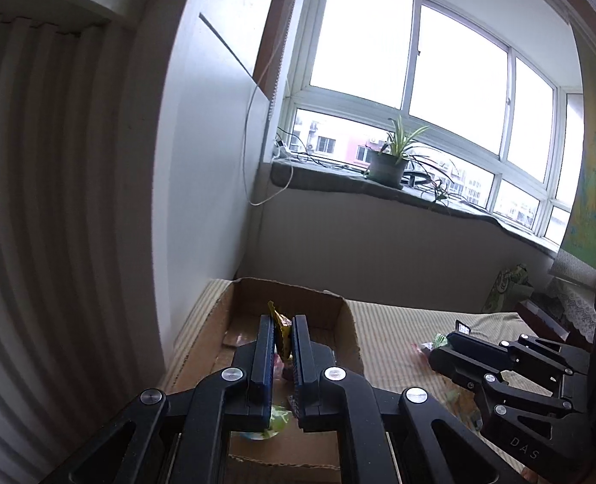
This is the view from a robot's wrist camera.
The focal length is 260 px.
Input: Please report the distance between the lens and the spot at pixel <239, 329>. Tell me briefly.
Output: The camera is separated from the spot at pixel <239, 329> by 34.8 cm.
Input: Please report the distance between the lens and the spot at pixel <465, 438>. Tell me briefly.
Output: The camera is separated from the spot at pixel <465, 438> by 4.4 cm.
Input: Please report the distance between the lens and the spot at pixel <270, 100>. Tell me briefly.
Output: The camera is separated from the spot at pixel <270, 100> by 73.2 cm.
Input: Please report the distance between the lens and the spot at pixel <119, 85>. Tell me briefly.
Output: The camera is separated from the spot at pixel <119, 85> by 15.1 cm.
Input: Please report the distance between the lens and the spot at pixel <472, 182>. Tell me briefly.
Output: The camera is separated from the spot at pixel <472, 182> by 158.3 cm.
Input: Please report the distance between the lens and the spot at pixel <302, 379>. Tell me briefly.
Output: The camera is separated from the spot at pixel <302, 379> by 7.7 cm.
